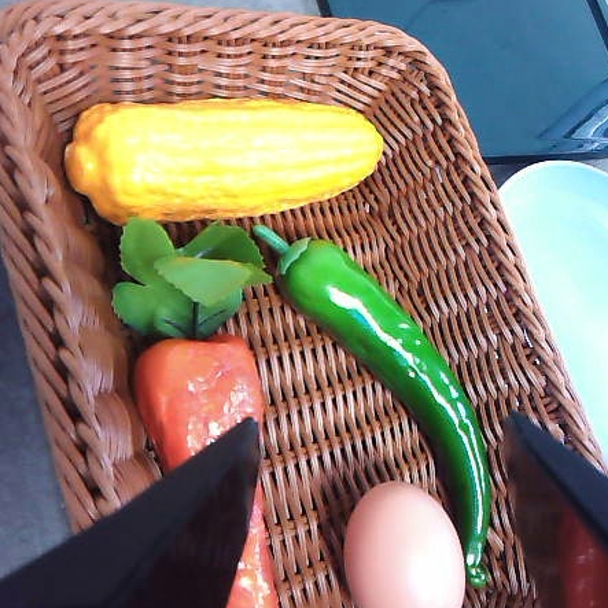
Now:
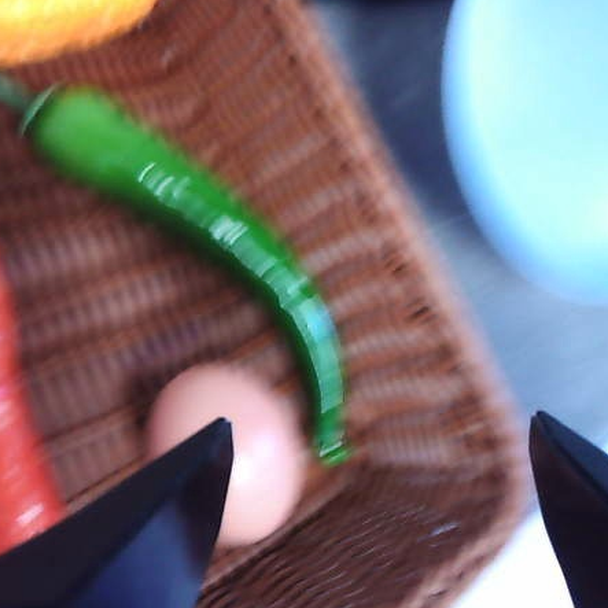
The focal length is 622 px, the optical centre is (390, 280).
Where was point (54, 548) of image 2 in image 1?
on the gripper
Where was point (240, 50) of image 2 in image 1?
[434, 209]
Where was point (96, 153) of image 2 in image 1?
[336, 290]
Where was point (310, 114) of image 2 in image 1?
[491, 268]
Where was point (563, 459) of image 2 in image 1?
on the gripper
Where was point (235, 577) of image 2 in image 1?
out of view
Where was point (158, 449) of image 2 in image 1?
[361, 550]
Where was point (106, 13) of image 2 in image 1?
[348, 178]
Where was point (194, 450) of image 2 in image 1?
on the gripper
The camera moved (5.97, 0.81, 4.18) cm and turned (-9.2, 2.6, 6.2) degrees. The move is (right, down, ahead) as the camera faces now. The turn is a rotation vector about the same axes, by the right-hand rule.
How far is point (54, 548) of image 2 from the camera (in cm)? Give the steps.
Same point in image 1: it moves with the camera, so can't triangulate
Estimated depth ~ 7.8 cm
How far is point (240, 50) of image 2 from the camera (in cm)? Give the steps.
Same point in image 1: (434, 209)
Lens distortion: small
Corrected for the turn = (434, 209) rotated by (9.2, -2.6, -6.2) degrees = (393, 102)
Parallax in x = 393 - 240 = 153 px
Pixels from centre = 393 - 390 = 3 px
Depth = (focal length * move right - pixels from centre * move ahead) / parallax = (622 * 5.97 - 3 * 4.18) / 153 = (3713.34 - 12.54) / 153 = 3700.8 / 153 = 24.2 cm
